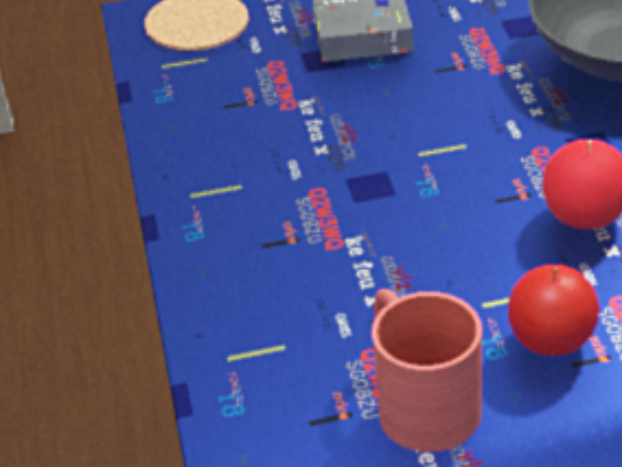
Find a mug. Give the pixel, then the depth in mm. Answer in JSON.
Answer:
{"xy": [428, 393], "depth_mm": 911}

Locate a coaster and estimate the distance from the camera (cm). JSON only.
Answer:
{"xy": [196, 20], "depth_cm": 136.5}

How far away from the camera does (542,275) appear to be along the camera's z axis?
983 millimetres

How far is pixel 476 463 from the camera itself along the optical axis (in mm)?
937

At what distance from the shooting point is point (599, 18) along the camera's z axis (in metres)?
1.32

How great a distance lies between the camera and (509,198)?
1.14m

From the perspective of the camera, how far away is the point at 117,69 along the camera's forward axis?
1.32m
